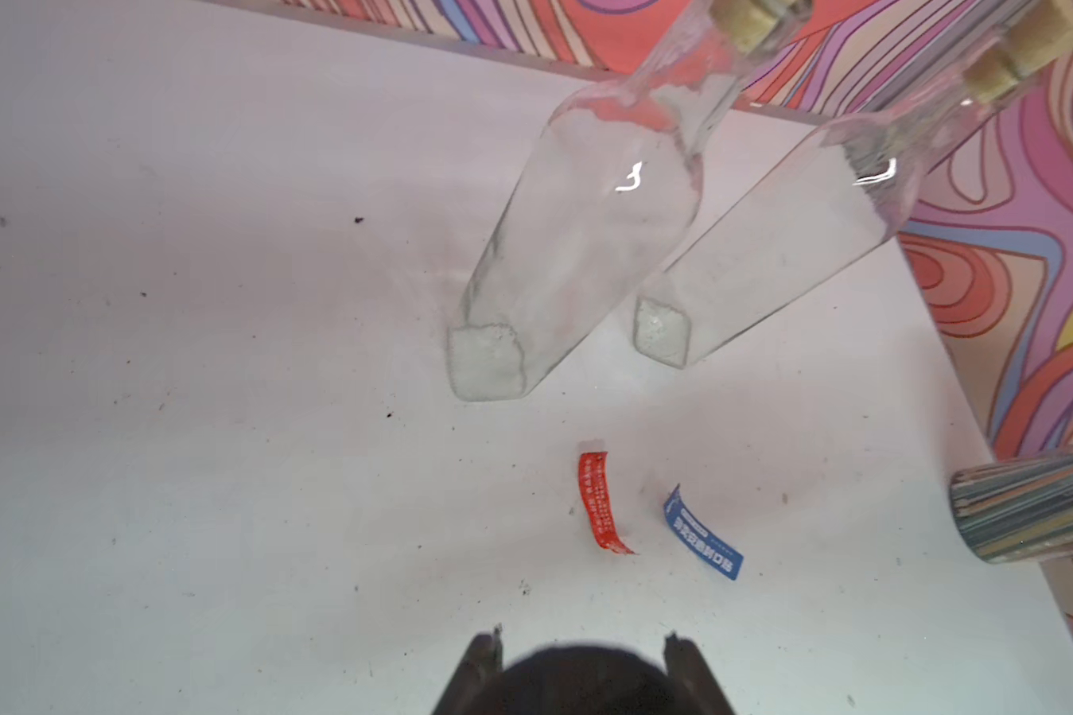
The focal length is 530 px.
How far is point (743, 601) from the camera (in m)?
0.37
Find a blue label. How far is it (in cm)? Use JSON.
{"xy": [701, 541], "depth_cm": 37.3}
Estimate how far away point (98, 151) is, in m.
0.30
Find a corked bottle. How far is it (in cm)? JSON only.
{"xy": [600, 209], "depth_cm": 19.1}
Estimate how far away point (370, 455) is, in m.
0.30
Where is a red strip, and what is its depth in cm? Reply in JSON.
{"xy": [590, 468], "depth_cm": 35.5}
